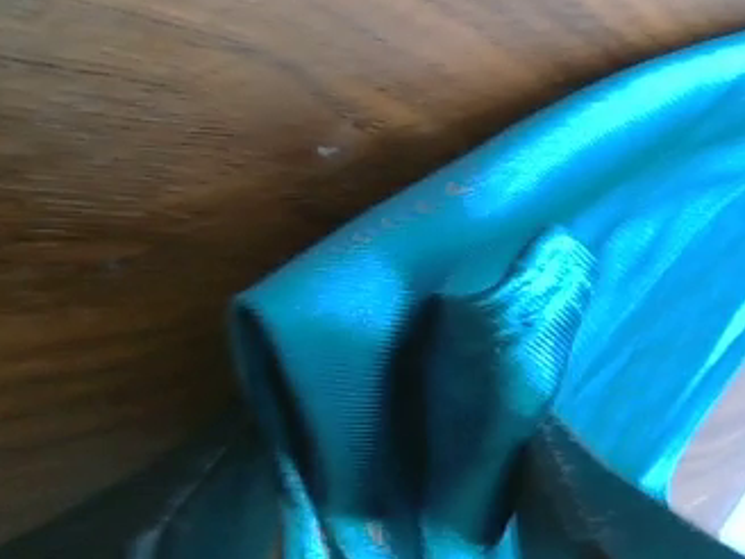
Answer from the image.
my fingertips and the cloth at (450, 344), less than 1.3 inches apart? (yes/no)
yes
